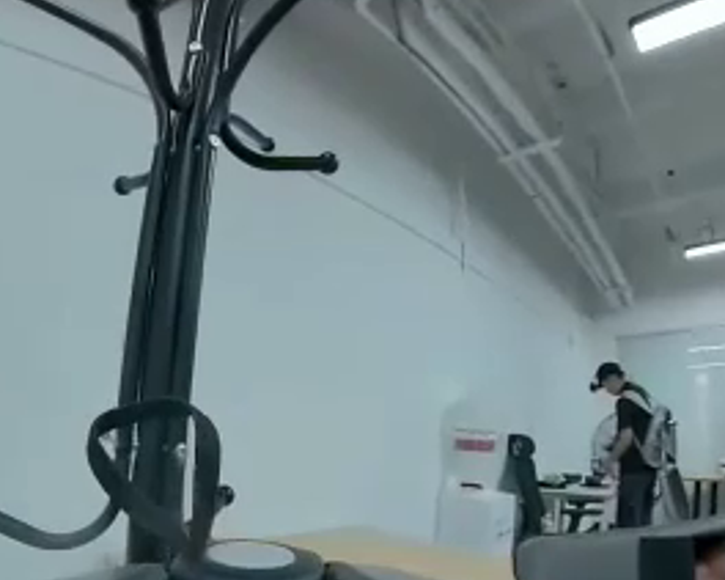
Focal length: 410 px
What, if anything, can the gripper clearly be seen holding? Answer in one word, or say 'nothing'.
Nothing
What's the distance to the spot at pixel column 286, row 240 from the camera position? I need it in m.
1.57
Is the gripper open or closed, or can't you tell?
Can't tell from this view
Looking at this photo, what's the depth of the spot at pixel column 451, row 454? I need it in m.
2.12
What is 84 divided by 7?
It's 12
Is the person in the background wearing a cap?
Yes, a dark cap
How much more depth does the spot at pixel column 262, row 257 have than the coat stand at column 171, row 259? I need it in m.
1.17
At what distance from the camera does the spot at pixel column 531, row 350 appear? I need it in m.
3.36
